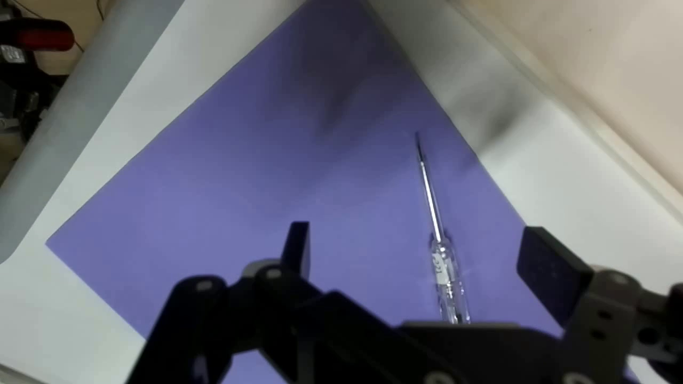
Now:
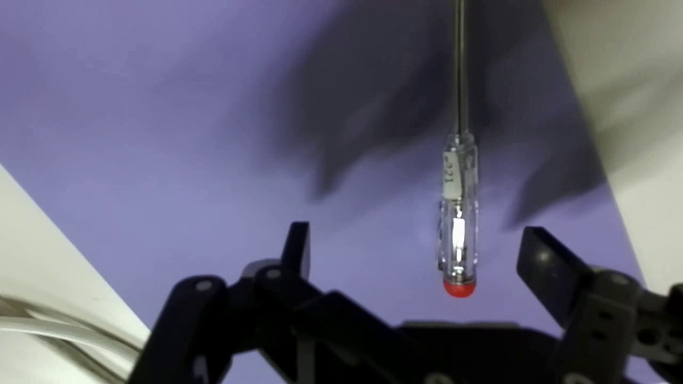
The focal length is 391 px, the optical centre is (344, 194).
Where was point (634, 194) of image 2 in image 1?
hidden
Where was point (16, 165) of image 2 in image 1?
[121, 305]
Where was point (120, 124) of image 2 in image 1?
[200, 265]
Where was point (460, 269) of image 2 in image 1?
hidden
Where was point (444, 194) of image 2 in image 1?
[437, 281]
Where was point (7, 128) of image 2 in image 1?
[115, 280]
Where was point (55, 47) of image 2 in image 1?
[152, 222]
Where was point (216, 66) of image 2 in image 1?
[267, 218]
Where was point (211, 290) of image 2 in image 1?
on the gripper
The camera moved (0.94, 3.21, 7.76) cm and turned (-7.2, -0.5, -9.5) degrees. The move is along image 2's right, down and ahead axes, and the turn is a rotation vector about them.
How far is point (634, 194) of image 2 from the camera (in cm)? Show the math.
Match in image 1: hidden, so can't triangulate
Depth ≈ 16.8 cm
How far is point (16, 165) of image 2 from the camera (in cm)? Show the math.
Match in image 1: (121, 305)
Lens distortion: small
Corrected for the turn = (121, 305) rotated by (7.2, 0.5, 9.5) degrees = (119, 217)
Disparity in x = 119 - 16 = 103 px
Pixels from centre = 119 - 344 = -225 px
Depth = (focal length * move right - pixels from centre * move ahead) / disparity = (391 * 0.94 - (-225) * 7.76) / 103 = (367.54 - (-1746)) / 103 = 2113.54 / 103 = 20.5 cm
